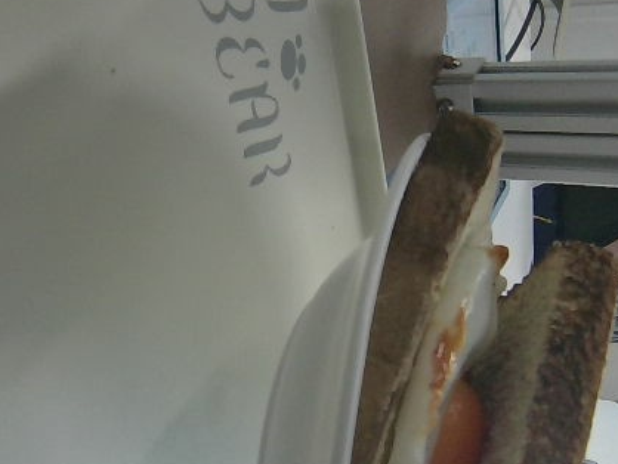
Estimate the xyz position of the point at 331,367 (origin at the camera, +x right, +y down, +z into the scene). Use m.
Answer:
(0.005, 0.030, 0.152)

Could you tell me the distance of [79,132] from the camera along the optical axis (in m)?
0.176

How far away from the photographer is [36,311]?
6.62 inches

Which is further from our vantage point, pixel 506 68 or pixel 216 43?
pixel 506 68

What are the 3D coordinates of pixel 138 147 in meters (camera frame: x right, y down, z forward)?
(-0.049, -0.024, 0.196)

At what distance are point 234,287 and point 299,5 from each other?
0.110 metres

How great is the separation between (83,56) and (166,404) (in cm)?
11.0

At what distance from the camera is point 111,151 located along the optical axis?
18.6 cm

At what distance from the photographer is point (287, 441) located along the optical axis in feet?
0.500

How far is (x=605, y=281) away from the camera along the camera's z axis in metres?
0.170

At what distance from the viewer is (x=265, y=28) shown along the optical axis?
24.7 cm

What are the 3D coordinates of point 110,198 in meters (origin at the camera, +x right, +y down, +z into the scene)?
(-0.055, -0.009, 0.188)

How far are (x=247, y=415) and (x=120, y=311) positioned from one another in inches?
3.46

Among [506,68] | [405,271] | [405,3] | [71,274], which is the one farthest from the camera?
[506,68]

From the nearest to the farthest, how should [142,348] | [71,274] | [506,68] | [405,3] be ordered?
[71,274] → [142,348] → [405,3] → [506,68]

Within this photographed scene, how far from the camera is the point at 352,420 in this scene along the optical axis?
5.57 inches

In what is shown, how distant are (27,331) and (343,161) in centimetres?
17.8

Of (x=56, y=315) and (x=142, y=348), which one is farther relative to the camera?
(x=142, y=348)

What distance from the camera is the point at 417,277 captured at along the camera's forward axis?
15.7 cm

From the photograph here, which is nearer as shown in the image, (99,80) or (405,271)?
(405,271)

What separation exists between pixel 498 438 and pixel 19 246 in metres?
0.121

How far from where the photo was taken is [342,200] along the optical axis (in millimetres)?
314

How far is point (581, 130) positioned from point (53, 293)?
312mm
